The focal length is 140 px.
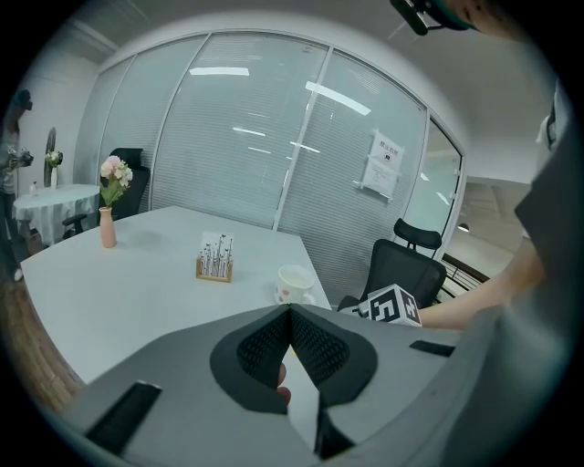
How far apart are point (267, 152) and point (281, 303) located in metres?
0.904

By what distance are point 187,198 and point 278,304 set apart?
103.6 cm

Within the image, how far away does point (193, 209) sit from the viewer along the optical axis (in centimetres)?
91.3

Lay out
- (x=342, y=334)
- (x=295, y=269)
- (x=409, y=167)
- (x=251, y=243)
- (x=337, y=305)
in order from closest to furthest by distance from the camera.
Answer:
(x=342, y=334) < (x=295, y=269) < (x=251, y=243) < (x=409, y=167) < (x=337, y=305)

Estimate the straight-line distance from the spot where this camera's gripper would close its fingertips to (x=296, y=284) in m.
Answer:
0.305

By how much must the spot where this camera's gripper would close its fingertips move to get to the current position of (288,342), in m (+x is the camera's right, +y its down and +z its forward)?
(-0.011, 0.034, -0.017)

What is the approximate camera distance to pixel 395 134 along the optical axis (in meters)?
0.857

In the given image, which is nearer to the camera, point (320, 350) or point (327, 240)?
point (320, 350)

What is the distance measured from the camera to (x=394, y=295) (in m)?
0.180

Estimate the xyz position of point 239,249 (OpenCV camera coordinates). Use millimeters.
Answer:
(-235, 71, 587)

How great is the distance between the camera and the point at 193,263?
15.66 inches

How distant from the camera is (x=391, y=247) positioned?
0.772 m

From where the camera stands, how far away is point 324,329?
0.207 ft

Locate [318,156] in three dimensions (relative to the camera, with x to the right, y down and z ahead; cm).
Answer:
(18.6, -54.4, 88.7)

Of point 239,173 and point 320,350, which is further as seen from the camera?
point 239,173

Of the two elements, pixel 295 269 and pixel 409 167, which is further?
pixel 409 167

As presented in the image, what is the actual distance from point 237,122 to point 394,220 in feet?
4.925

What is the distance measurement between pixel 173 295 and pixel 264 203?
0.790m

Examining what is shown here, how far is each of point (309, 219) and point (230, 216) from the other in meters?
0.589

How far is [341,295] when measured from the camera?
50.68 inches

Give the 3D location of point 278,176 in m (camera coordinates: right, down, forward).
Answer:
(-0.095, -0.394, 0.906)

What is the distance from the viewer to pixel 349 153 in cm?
89.4

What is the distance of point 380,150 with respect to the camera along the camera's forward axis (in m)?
0.883

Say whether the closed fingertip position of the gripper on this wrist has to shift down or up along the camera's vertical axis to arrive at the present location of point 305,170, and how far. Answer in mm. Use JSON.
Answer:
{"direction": "up", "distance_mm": 498}

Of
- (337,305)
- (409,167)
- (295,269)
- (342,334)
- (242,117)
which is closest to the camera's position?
(342,334)

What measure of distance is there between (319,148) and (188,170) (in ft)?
3.185

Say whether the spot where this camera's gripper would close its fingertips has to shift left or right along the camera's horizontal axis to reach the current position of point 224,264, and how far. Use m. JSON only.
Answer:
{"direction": "left", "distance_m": 0.208}
